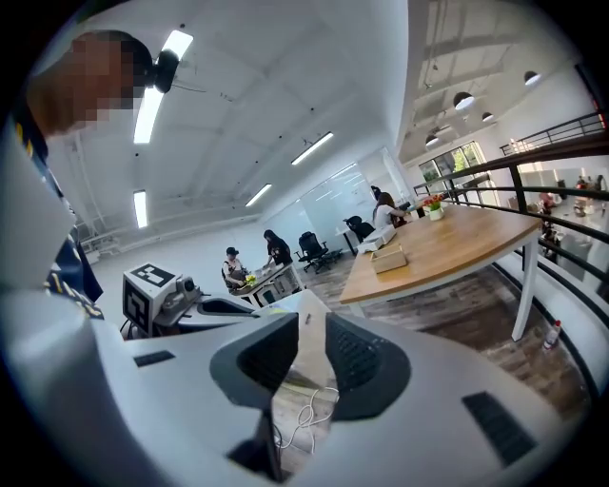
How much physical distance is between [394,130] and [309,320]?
388.7 cm

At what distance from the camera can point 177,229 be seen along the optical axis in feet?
10.55

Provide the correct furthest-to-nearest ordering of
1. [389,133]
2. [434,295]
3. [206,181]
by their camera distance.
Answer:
1. [206,181]
2. [389,133]
3. [434,295]

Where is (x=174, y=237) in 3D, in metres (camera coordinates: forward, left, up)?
(3.215, 3.819, 0.118)

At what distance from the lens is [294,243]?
201.32 inches

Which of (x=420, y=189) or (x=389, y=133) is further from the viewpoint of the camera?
(x=420, y=189)

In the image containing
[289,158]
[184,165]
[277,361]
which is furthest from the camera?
[289,158]

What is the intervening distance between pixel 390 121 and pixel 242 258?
18.203ft

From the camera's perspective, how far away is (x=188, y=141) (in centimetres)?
205.0

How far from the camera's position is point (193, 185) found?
328.2 cm

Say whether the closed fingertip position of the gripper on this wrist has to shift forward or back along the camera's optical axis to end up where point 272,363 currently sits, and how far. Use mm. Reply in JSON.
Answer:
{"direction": "back", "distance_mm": 37}

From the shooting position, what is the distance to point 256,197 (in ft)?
13.55

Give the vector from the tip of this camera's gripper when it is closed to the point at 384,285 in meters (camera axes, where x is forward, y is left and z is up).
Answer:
(0.456, -0.333, -0.138)

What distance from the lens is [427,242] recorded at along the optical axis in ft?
2.24

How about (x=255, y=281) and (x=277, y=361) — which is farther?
(x=255, y=281)

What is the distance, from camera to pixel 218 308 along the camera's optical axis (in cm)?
18.9

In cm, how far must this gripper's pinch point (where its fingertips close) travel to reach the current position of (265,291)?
354.6

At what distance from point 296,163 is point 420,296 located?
354.4 cm

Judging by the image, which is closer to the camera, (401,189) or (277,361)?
(277,361)

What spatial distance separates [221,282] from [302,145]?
465.1cm

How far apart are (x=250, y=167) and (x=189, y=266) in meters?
3.40

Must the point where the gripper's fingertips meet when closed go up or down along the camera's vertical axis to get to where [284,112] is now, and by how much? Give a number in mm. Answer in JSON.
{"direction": "up", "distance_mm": 2918}

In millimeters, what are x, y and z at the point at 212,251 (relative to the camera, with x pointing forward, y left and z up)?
(3957, 2973, -314)

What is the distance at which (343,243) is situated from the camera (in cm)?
438.8

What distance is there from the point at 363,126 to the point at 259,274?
4590 mm

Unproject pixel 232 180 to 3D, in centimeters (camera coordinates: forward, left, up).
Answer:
(401.2, 239.5, 192.6)

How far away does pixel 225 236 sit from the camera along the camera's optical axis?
4.42 meters
